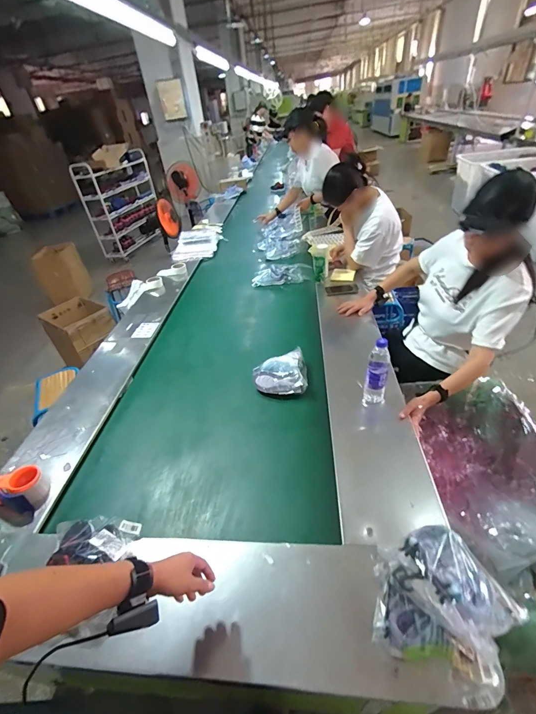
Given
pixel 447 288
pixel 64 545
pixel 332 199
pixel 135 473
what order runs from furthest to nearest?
pixel 332 199 → pixel 447 288 → pixel 135 473 → pixel 64 545

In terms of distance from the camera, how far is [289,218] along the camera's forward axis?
276.6cm

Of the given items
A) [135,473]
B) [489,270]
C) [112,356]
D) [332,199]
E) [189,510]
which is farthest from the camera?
[332,199]

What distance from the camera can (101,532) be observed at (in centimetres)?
75.0

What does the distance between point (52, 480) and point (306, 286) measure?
4.936 ft

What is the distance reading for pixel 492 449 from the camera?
1.211 meters

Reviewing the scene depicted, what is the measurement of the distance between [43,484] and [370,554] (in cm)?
92.0

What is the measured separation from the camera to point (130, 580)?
471 millimetres

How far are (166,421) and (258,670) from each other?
0.763 meters

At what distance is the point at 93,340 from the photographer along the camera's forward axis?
2.201 m

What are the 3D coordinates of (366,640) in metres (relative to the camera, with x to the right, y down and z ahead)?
(0.186, 0.536, 0.597)

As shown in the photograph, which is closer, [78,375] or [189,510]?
[189,510]

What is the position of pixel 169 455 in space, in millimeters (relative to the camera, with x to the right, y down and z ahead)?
(-320, 321, 1035)

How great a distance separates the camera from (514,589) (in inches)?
36.86

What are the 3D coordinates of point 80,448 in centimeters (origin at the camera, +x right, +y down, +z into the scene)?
(-61.5, 30.2, 103.4)

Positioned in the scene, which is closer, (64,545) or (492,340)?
(64,545)

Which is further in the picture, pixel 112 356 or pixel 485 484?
pixel 112 356

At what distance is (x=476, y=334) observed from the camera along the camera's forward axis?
110.9 cm

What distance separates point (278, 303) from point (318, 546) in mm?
1349

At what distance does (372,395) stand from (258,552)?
604mm

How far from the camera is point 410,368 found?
4.555ft

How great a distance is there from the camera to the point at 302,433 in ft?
3.298

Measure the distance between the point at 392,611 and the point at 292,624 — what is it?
0.202 m
